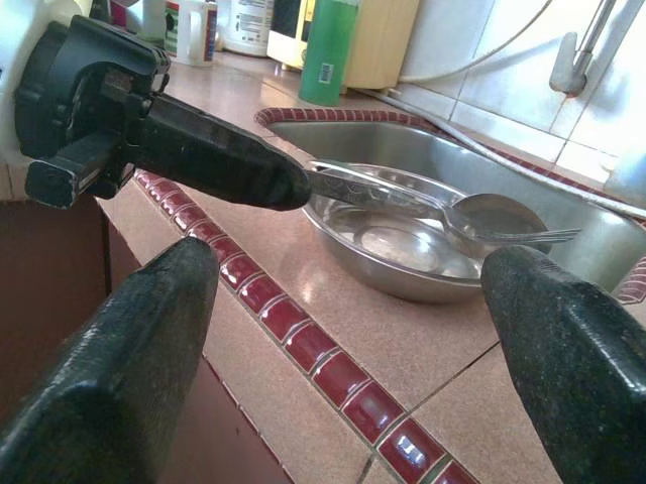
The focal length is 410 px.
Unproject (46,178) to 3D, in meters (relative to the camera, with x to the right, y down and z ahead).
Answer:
(-0.077, -0.016, 0.114)

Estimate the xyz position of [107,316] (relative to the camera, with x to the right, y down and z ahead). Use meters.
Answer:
(-0.034, 0.013, 0.063)

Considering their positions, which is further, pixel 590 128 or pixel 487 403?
pixel 590 128

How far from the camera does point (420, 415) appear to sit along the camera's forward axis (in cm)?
15.8

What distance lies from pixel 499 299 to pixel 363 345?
10.1cm

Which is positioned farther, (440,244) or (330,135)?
(330,135)

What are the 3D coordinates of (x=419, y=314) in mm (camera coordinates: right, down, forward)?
(50, 41, 214)

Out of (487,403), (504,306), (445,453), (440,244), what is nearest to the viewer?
(504,306)

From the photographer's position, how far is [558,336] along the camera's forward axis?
0.071 metres

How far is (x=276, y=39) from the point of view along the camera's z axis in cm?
74.8

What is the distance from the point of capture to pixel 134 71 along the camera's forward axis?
0.458 ft

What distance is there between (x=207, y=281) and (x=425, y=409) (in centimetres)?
11.3

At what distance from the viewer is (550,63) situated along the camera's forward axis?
1.910ft

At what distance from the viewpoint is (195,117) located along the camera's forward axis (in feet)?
0.524

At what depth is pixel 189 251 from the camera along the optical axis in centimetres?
8.9

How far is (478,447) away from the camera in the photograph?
151mm

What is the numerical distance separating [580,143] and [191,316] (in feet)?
2.113

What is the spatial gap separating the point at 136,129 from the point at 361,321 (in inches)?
5.06

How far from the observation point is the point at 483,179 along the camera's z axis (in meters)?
0.588

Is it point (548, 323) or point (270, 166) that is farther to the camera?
point (270, 166)

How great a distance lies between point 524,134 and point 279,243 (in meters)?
0.532

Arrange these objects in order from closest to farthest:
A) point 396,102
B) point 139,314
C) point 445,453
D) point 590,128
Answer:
1. point 139,314
2. point 445,453
3. point 590,128
4. point 396,102

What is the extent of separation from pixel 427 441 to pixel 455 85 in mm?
660
